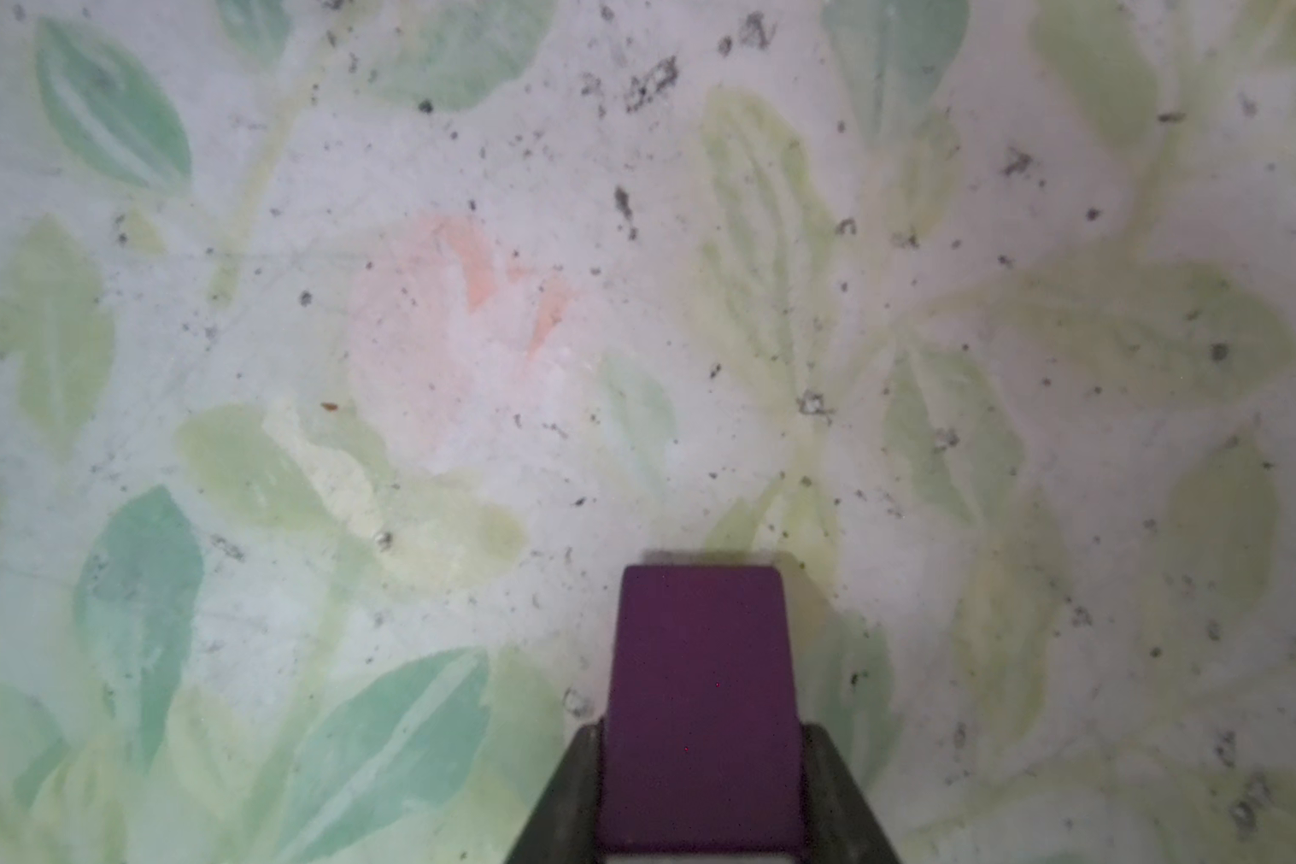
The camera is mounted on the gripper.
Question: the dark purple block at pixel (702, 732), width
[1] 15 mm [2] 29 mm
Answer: 2

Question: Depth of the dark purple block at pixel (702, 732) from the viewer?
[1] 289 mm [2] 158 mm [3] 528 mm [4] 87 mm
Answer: 4

